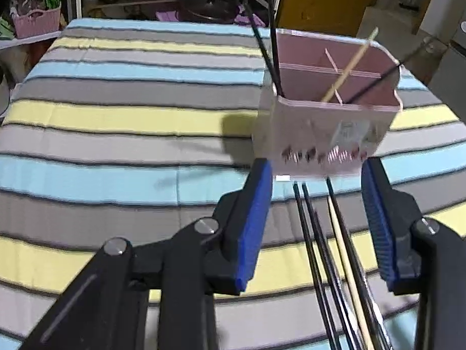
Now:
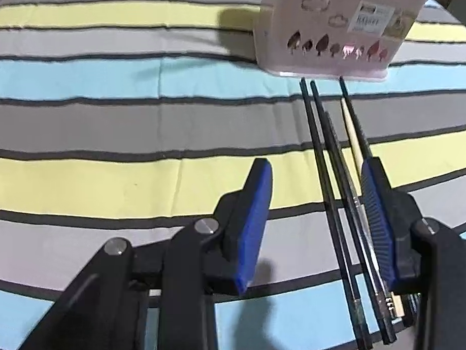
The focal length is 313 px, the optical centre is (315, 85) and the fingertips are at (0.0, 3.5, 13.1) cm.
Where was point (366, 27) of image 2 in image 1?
[346, 139]
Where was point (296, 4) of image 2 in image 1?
[287, 127]
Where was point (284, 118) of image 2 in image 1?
[281, 218]
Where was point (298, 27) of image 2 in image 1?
[289, 142]
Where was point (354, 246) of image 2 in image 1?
[337, 316]
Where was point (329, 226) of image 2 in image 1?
[318, 302]
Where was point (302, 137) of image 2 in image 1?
[295, 233]
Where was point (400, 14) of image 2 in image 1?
[375, 126]
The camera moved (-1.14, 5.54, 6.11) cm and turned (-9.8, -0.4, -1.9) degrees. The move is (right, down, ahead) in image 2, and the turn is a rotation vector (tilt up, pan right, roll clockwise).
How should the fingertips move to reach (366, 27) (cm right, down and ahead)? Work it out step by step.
Same point in image 1: (346, 139)
Lens distortion: small
Corrected for the turn = (346, 139) rotated by (9.8, 0.4, 1.9) degrees = (347, 86)
Parallax in y = 86 - 27 = 59 px
Pixels from centre = 86 - 85 = 1 px
Depth = (focal length * move down - pixels from centre * move ahead) / parallax = (313 * 5.54 - 1 * 6.11) / 59 = (1734.02 - 6.11) / 59 = 1727.91 / 59 = 29.3 cm
Right of the camera = (x - centre x) * depth / focal length = (366 - 315) * 29.3 / 313 = 4.8 cm
Down from the camera = (y - centre y) * depth / focal length = (27 - 85) * 29.3 / 313 = -5.4 cm
From the fingertips = (right, down, depth) - fingertips = (4.8, -5.4, 29.3) - (0.0, 3.5, 13.1) = (4.8, -8.9, 16.2) cm
Between the fingers? no
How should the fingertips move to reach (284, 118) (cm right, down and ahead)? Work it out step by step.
Same point in image 1: (281, 218)
Lens distortion: too large to triangulate
Depth ≈ 26.0 cm
Right of the camera = (x - centre x) * depth / focal length = (284 - 315) * 26.0 / 313 = -2.6 cm
Down from the camera = (y - centre y) * depth / focal length = (118 - 85) * 26.0 / 313 = 2.7 cm
From the fingertips = (right, down, depth) - fingertips = (-2.6, 2.7, 26.0) - (0.0, 3.5, 13.1) = (-2.6, -0.8, 12.9) cm
Between the fingers? no
